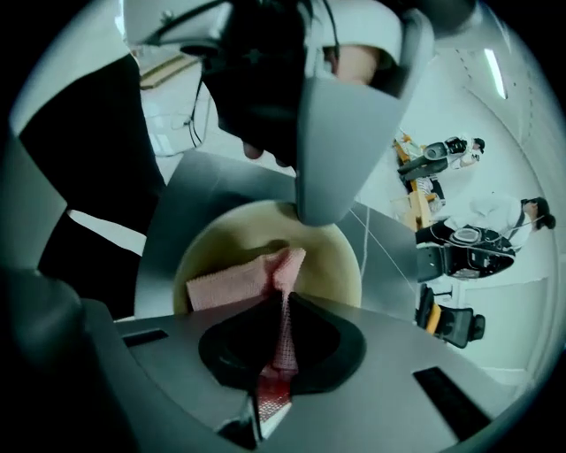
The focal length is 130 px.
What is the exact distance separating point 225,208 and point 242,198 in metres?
0.021

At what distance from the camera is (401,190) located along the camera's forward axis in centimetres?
196.0

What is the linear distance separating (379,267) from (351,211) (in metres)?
0.101

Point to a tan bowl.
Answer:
[332,257]

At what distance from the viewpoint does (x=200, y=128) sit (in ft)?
3.596

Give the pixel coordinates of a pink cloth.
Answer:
(238,281)

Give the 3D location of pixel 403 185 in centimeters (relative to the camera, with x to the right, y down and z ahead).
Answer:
(235.0, -83.8, 208.0)

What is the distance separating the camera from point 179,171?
12.6cm

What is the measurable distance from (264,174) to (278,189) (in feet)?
0.083

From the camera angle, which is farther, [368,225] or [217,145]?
[217,145]

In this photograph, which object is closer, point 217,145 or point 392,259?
point 392,259

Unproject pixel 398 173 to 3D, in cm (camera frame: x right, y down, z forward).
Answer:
(226.9, -107.9, 210.8)

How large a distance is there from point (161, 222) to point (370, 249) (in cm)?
27.0

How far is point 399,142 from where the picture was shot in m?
2.137

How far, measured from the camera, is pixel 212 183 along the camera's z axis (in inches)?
5.25

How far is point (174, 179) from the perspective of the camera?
12.3 cm

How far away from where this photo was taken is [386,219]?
215mm

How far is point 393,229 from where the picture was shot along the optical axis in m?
0.221
